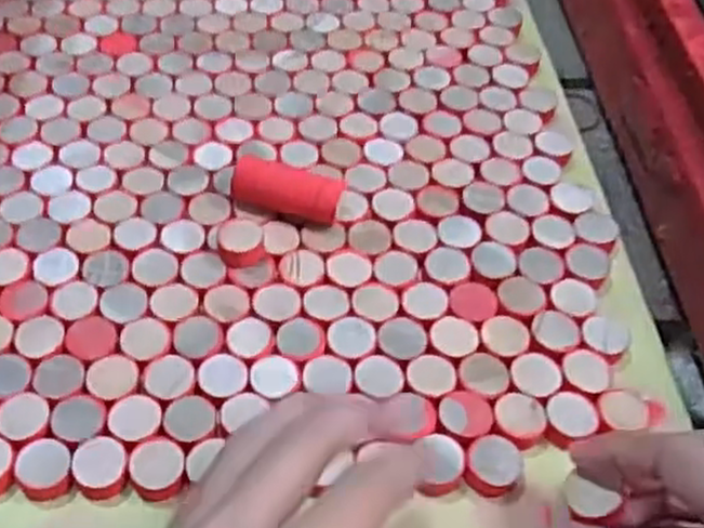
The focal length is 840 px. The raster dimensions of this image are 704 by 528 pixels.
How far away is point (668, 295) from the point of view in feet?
1.429

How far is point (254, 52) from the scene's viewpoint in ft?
1.655

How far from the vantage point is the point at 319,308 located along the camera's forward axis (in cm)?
38.7

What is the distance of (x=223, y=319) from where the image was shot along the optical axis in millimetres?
378

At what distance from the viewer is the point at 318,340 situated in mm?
375

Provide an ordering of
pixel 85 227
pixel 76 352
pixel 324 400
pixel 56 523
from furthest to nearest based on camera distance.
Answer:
pixel 85 227
pixel 76 352
pixel 56 523
pixel 324 400

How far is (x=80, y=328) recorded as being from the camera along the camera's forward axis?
1.210ft

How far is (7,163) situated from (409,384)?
0.239 metres

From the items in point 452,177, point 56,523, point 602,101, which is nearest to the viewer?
point 56,523

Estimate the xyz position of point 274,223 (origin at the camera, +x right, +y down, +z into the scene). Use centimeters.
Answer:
(-3.9, -2.0, 41.7)

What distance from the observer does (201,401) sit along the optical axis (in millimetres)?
352

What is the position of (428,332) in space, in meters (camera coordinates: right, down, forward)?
(0.034, 0.031, 0.383)

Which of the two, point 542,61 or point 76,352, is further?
point 542,61

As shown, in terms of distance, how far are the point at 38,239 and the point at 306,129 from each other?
6.14 inches

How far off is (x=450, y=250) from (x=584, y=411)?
0.099 m

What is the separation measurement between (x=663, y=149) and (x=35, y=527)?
0.345 meters

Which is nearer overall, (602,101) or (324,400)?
(324,400)

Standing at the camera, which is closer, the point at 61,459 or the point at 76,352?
the point at 61,459

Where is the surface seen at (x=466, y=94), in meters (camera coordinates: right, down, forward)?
(0.066, -0.098, 0.494)

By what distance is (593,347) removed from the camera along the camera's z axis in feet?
1.263

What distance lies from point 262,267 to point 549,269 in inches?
5.41

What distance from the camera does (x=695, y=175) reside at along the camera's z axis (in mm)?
419

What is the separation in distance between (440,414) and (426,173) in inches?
5.69
